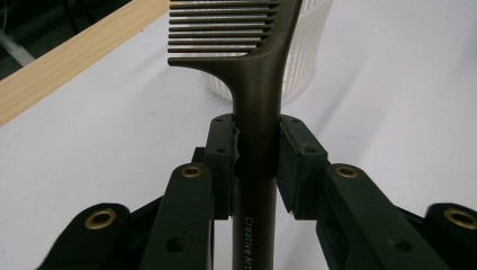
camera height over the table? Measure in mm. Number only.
190
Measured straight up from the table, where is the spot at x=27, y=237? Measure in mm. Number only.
0
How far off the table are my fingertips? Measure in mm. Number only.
89
